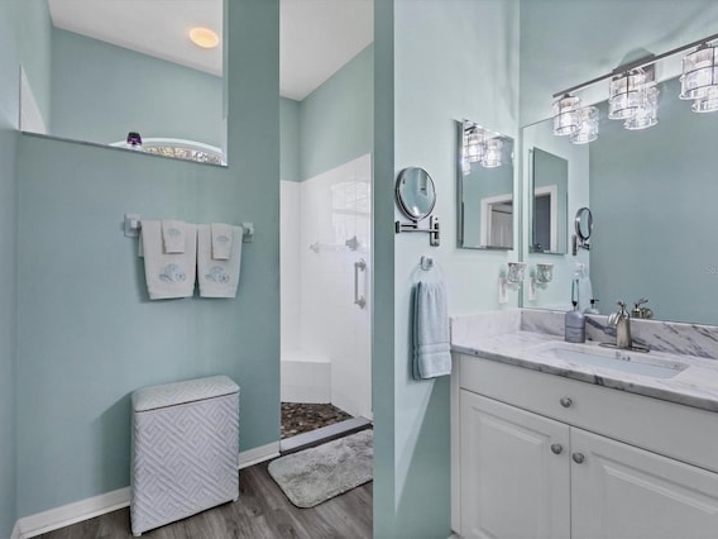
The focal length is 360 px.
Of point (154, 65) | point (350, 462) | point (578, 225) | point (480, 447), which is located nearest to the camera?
point (480, 447)

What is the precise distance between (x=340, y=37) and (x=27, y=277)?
2.64 m

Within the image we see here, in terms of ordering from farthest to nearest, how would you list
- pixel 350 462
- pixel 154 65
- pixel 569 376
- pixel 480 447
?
pixel 154 65 → pixel 350 462 → pixel 480 447 → pixel 569 376

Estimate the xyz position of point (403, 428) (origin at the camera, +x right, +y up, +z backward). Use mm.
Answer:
(178, -636, -1444)

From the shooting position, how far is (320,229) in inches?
136

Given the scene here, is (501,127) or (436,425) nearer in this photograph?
(436,425)

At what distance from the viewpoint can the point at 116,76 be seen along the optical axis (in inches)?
113

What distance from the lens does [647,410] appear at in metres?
1.04

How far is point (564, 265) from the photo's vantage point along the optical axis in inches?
72.6

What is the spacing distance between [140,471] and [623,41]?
2951mm

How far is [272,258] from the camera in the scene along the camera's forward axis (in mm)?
2346

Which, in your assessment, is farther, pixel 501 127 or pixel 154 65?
pixel 154 65

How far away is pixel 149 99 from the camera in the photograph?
301cm

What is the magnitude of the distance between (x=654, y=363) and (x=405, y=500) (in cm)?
108

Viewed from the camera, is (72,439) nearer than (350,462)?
Yes

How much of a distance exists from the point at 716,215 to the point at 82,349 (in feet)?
9.15

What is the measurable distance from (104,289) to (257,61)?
165cm

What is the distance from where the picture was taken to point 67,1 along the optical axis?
2.39 m

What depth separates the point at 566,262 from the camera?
72.1 inches

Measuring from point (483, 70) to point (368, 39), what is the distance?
1.48 meters

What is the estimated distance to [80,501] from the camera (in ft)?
5.64

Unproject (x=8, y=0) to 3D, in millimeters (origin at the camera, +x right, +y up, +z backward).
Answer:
(-1362, 1042, -1341)

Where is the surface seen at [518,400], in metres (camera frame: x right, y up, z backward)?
(0.58, -0.48, -1.33)
